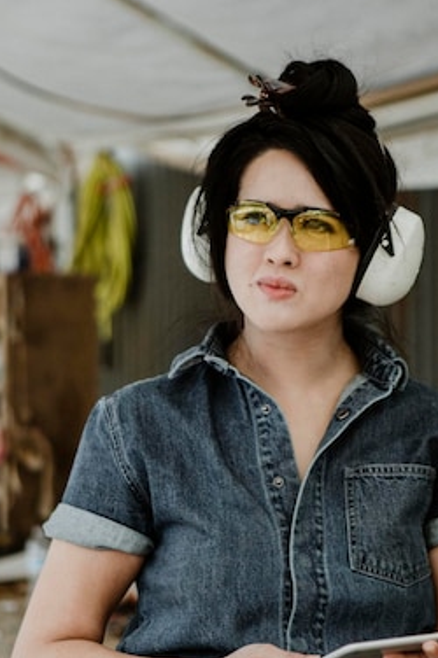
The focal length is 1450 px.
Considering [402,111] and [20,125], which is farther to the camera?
[20,125]

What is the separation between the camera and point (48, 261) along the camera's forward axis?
6.57 meters

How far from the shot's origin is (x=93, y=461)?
1.78 metres

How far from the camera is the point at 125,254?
6.00 meters

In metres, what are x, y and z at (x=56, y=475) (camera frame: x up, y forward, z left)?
(-0.54, 5.33, 0.59)

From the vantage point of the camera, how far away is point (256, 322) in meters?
1.78

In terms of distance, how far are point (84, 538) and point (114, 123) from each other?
379cm

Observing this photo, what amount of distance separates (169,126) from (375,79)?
145 centimetres

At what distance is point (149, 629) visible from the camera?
175 centimetres

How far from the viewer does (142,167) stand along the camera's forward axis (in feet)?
19.7

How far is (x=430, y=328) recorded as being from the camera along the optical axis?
4.10 meters

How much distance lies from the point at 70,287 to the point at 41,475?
713mm

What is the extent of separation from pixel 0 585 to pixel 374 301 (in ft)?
9.52

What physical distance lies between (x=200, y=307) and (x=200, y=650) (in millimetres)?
639

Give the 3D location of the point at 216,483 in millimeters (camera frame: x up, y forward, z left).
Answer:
(-187, 1755, 3)

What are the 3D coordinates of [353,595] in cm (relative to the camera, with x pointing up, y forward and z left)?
(-32, 173, -16)

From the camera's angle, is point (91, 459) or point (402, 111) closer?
point (91, 459)

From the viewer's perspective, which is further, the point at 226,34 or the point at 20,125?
the point at 20,125

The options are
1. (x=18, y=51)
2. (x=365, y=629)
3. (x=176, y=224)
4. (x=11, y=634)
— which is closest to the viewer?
(x=365, y=629)

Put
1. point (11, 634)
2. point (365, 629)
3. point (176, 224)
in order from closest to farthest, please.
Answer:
point (365, 629), point (11, 634), point (176, 224)

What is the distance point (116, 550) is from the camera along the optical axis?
1.75 metres

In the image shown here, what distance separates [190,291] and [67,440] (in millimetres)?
736

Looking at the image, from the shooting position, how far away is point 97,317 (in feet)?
18.2
